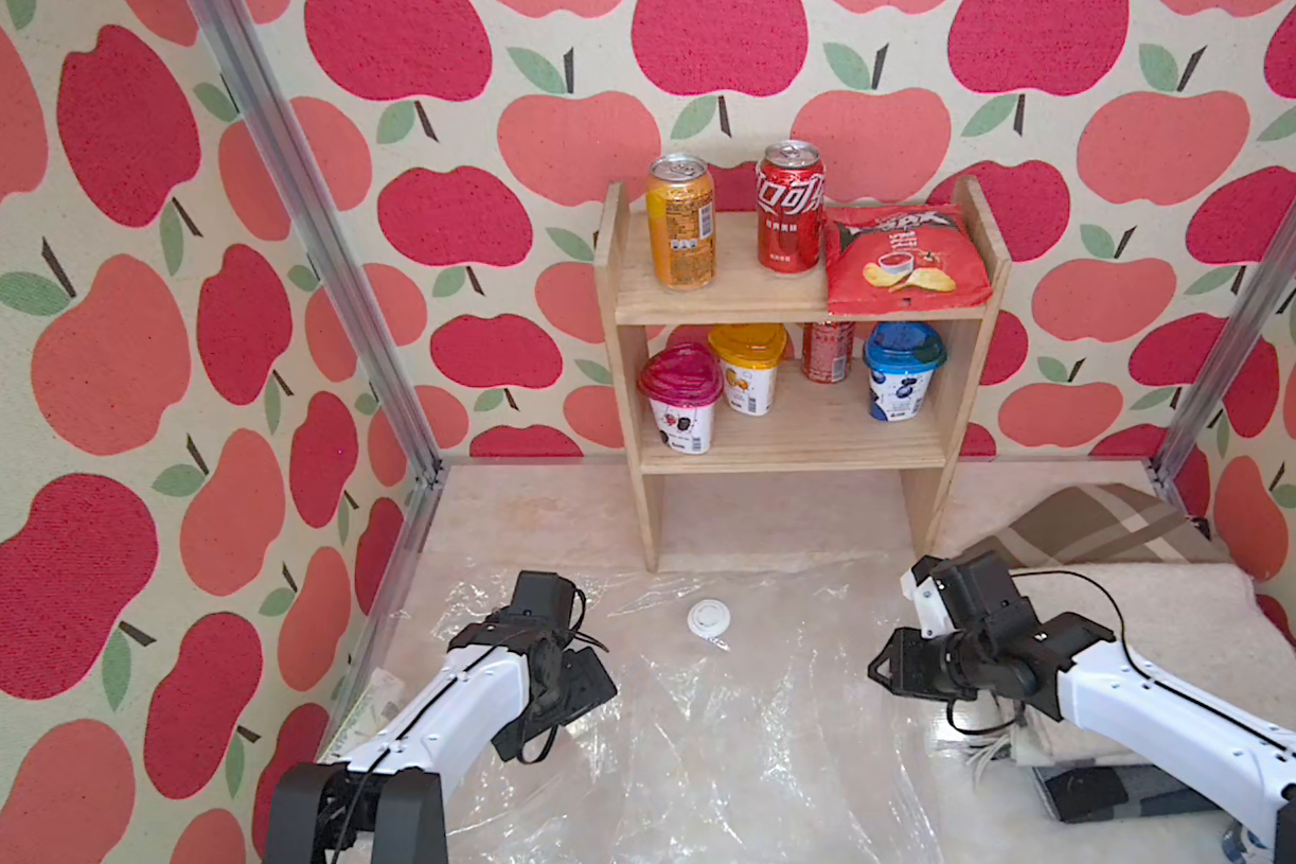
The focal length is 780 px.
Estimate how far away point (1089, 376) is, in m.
1.163
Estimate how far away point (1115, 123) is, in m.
0.891
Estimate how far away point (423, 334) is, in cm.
109.9
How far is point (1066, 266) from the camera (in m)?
1.035
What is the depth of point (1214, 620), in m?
0.908
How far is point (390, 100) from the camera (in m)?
0.865
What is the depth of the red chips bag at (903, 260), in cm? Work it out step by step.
Opposite edges: (822, 260), (984, 260)
Real span ≈ 16.0 cm
Span in the image = 984 − 822 = 162 px
Distance = focal length × real span / span in the image = 780 × 16.0 / 162 = 77.0 cm
